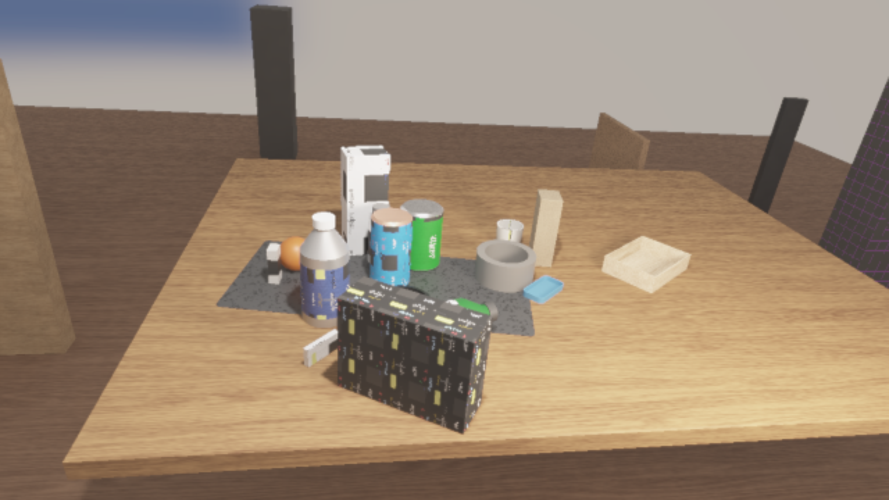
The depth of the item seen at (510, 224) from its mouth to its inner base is 4.1cm.
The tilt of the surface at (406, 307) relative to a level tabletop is 0 degrees.
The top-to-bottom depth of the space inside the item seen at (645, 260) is 3.0cm.
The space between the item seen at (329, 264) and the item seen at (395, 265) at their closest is 7.3cm.
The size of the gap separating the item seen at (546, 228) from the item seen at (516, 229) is 2.2cm.
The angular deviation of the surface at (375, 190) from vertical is 0 degrees.
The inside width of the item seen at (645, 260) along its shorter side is 9.5cm.
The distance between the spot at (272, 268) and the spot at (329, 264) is 17.4cm.
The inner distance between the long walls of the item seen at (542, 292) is 3.6cm.
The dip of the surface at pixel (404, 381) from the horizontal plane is 90 degrees.
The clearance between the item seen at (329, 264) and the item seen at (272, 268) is 8.5cm.
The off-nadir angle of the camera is 63 degrees.
